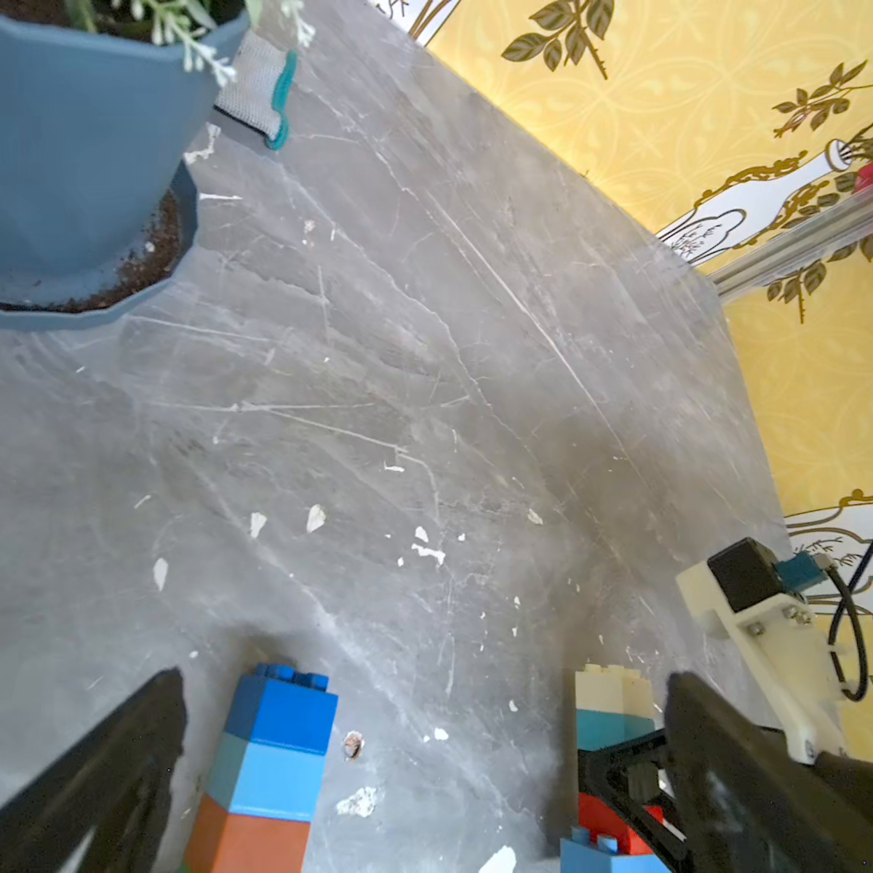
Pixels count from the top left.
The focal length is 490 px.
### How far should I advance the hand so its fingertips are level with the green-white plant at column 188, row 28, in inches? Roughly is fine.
4 in along the approach axis.

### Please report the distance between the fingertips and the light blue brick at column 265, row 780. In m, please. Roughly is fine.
Looks like 0.11 m.

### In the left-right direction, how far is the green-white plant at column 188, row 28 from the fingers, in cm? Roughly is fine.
Best guess: 6 cm left.

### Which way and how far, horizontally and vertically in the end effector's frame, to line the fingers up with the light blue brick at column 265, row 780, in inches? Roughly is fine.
It's 2 in left and 4 in down.

